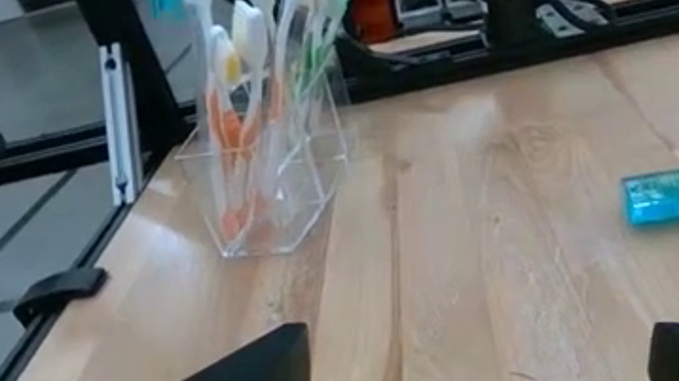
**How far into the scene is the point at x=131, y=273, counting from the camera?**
~45.3 cm

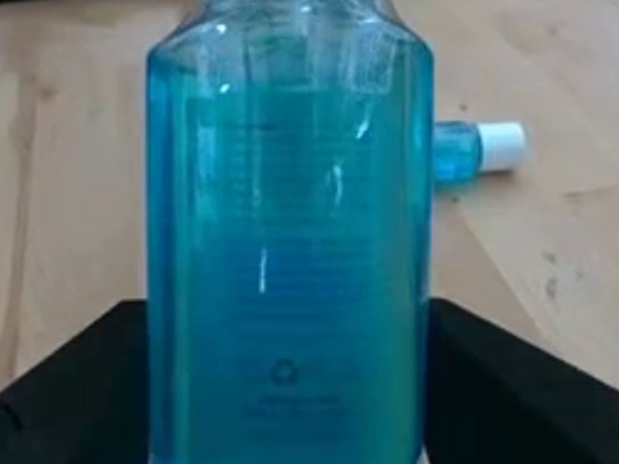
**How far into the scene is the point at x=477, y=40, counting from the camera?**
~50.0 cm

